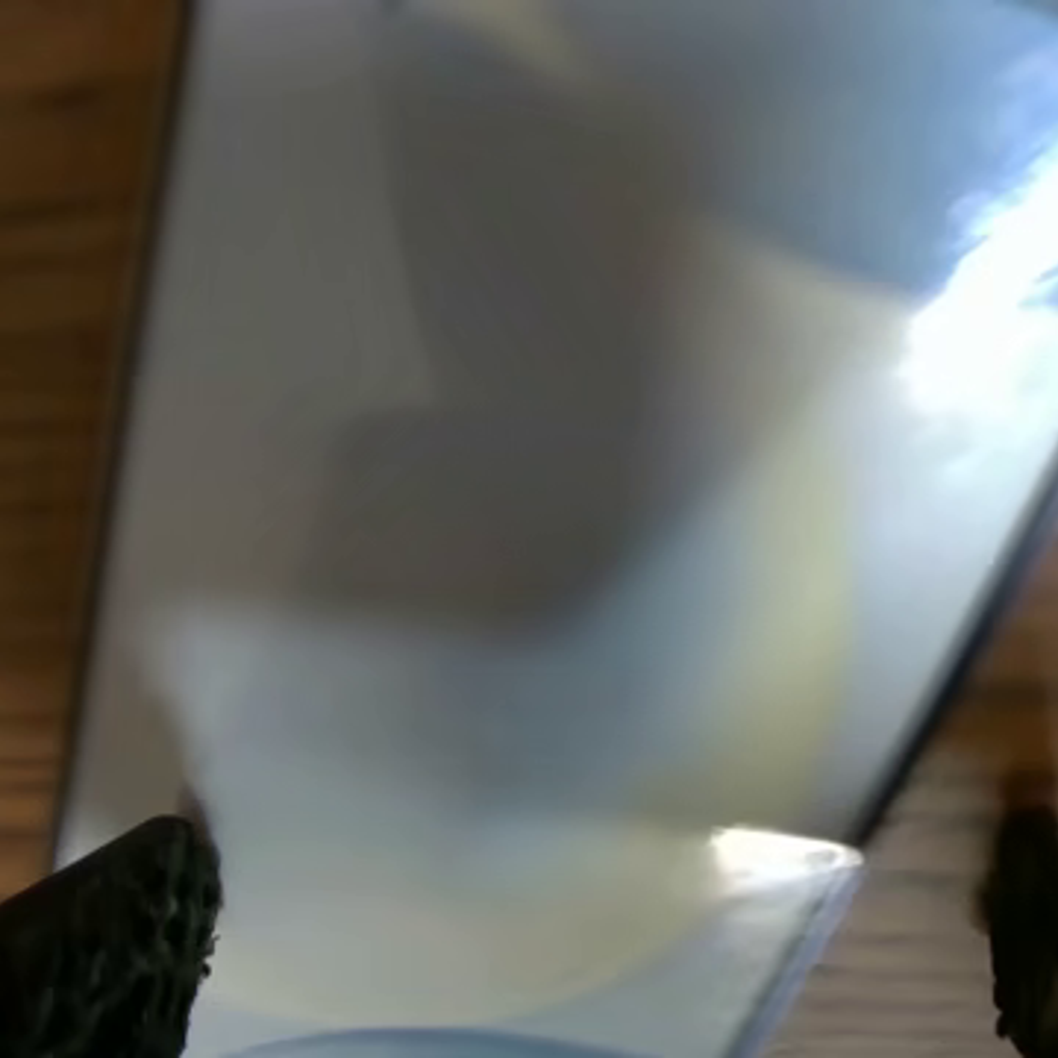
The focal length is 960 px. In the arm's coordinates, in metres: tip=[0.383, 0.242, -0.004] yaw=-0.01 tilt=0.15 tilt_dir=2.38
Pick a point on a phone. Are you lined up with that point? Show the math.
Phone: at (556, 442)
Going straight down, the gripper lands at: (616, 839)
Offset right in the picture ≈ -0.006 m
Offset up in the picture ≈ 0.042 m
Picture right, in the arm's axes = (cos(yaw), sin(yaw)) = (cos(-0.01), sin(-0.01)) = (1.000, -0.010)
Picture up, in the arm's axes = (-sin(yaw), cos(yaw)) = (0.010, 1.000)
Move = offset right * picture right + offset up * picture up = -0.006 * (1.000, -0.010) + 0.042 * (0.010, 1.000) = (-0.006, 0.042) m
Target = tip + move = (0.383, 0.242) + (-0.006, 0.042) = (0.377, 0.284) m
Length of the move = sqrt((-0.006)^2 + 0.042^2) = 0.042 m
Lined up (within 0.02 m)? 0.042 >= 0.02, so no
